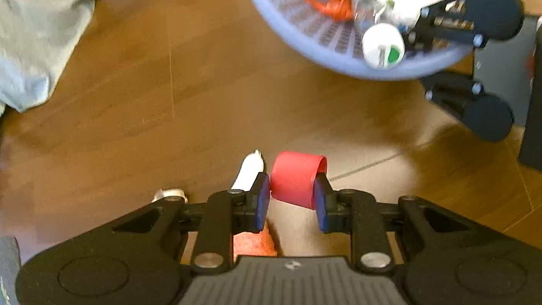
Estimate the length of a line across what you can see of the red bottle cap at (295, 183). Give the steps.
True size: about 2.8 cm
Opposite edges: (290, 204), (303, 153)
Size in the image = sqrt((303 - 290)^2 + (204 - 153)^2) = 53 px
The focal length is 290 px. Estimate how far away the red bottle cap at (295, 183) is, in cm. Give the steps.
Depth = focal length * true size / size in the image = 290 * 2.8 / 53 = 15.3 cm
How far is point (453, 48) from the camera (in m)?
0.21
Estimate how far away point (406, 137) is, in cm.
32.1
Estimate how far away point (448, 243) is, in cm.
6.4
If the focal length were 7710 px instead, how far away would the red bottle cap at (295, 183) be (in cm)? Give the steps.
Depth = focal length * true size / size in the image = 7710 * 2.8 / 53 = 407.3 cm
